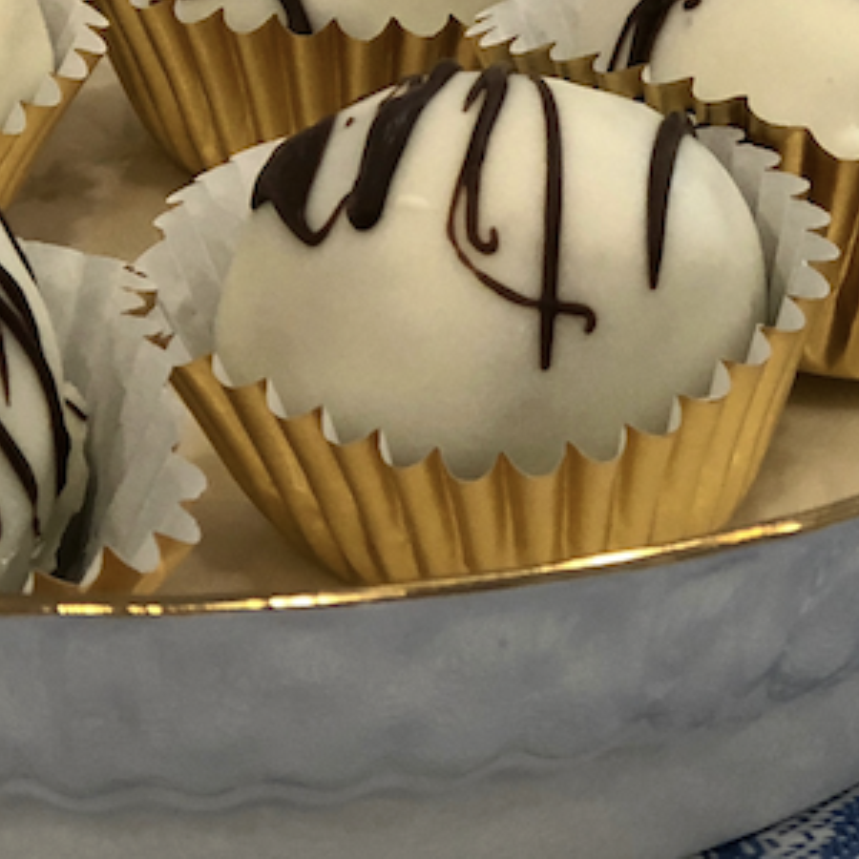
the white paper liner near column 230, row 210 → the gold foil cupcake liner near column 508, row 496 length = 1.5 in
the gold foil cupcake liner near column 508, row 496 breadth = 1.6 in
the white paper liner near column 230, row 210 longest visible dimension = 2.0 in
